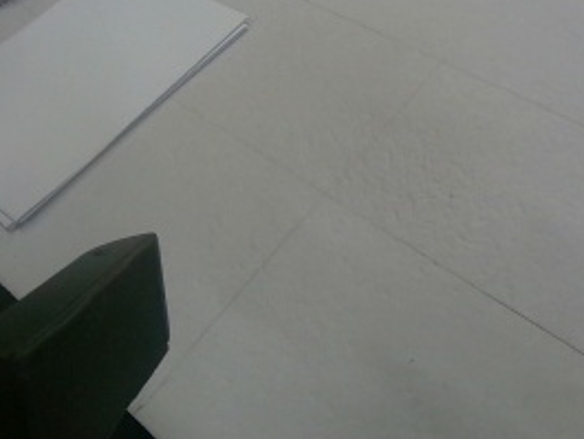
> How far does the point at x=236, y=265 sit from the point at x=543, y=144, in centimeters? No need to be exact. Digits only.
14
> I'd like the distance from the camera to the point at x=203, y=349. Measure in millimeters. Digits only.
180
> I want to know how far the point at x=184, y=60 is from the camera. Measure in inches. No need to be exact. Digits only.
10
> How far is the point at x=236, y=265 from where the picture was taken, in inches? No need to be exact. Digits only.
8
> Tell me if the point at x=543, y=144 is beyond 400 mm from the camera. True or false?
false
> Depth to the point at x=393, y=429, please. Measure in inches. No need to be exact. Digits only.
6
